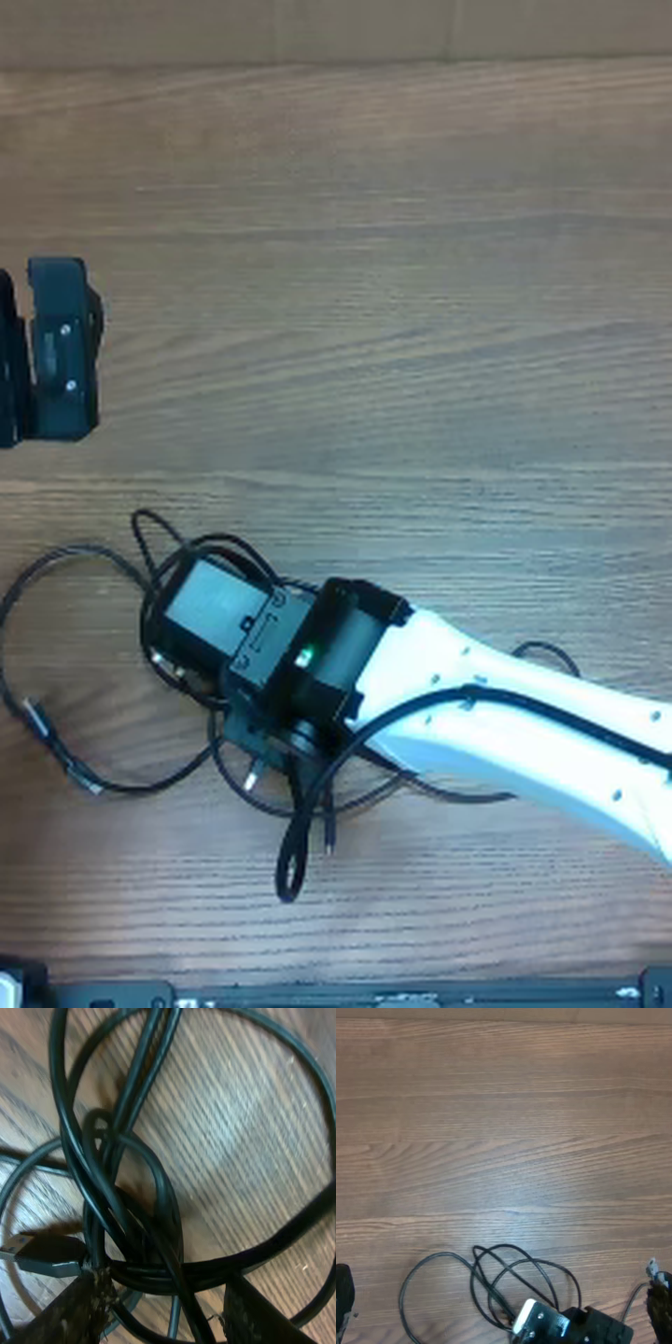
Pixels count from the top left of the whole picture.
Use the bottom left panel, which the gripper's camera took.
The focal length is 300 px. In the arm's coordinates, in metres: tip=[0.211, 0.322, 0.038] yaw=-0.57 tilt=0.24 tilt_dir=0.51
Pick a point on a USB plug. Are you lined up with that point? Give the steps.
USB plug: at (42, 1254)
Spot straight below the gripper: (162, 1257)
Offset right in the image ≈ -0.049 m
Offset up in the image ≈ -0.005 m
Image right, in the arm's axes = (cos(yaw), sin(yaw)) = (cos(-0.57), sin(-0.57)) = (0.842, -0.540)
Image up, in the arm's axes = (-sin(yaw), cos(yaw)) = (0.540, 0.842)
Move = offset right · image right + offset up · image up = -0.049 · (0.842, -0.540) + (-0.005) · (0.540, 0.842) = (-0.044, 0.022) m
Target = tip + move = (0.211, 0.322) + (-0.044, 0.022) = (0.167, 0.344) m
Distance to move = √((-0.044)² + 0.022²) = 0.049 m
Lined up (within 0.02 m)? 0.049 ≥ 0.02, so no
